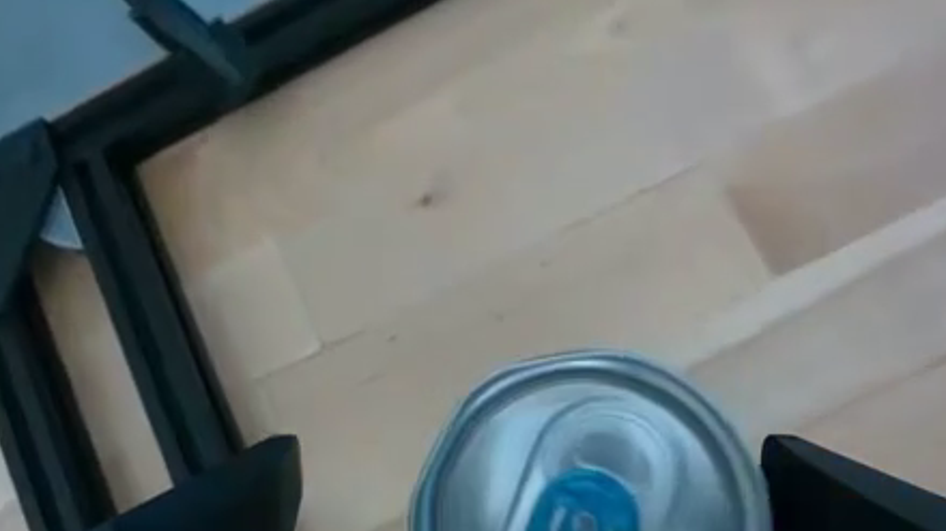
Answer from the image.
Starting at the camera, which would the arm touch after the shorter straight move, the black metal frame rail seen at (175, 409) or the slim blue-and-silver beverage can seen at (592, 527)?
the slim blue-and-silver beverage can
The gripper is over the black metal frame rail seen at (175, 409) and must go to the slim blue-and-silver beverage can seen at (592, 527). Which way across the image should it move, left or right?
right
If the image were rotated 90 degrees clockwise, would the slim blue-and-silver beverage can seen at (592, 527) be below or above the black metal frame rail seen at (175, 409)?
below
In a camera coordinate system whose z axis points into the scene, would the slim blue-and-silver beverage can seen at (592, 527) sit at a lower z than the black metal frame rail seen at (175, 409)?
yes
